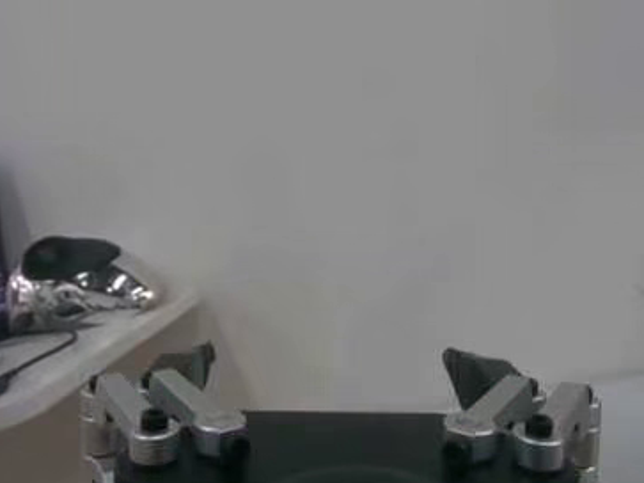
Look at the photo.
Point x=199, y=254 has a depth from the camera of 75.0 centimetres.
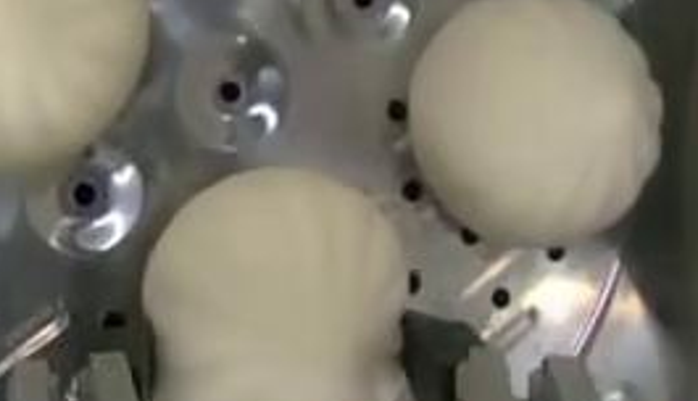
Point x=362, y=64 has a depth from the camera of 25.6 centimetres.
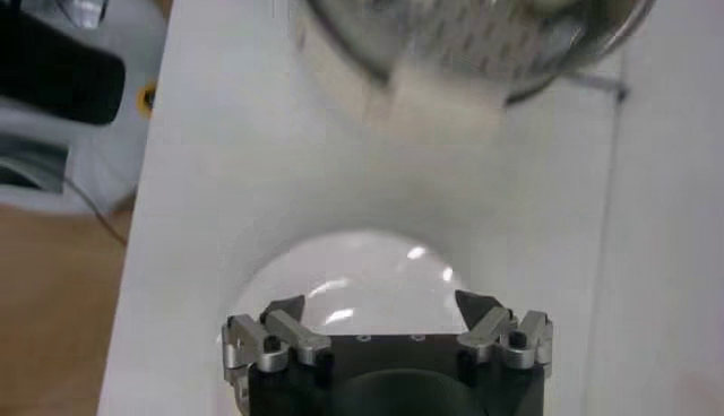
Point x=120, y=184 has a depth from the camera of 87.4 centimetres.
